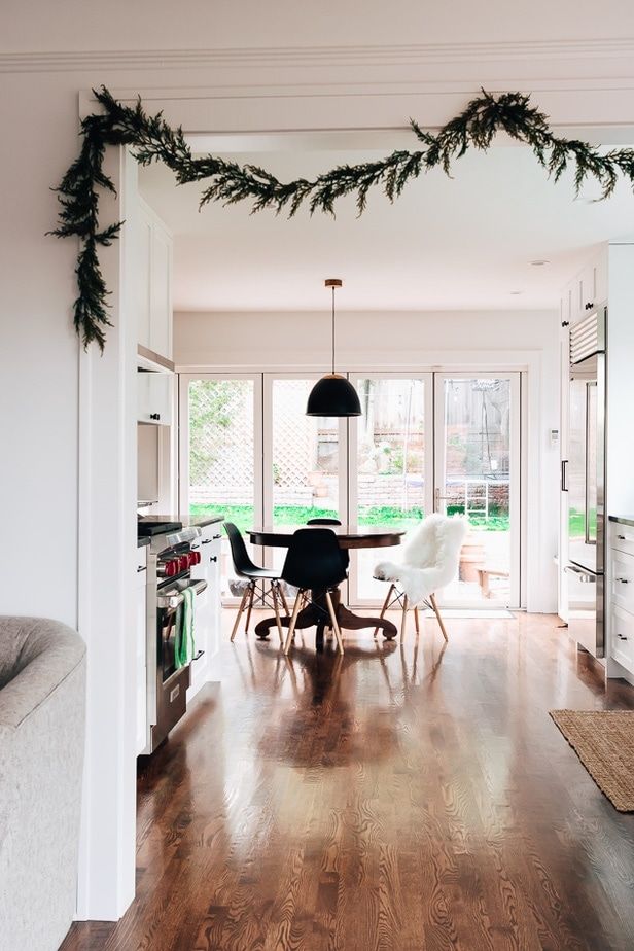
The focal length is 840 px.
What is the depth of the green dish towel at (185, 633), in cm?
384.8
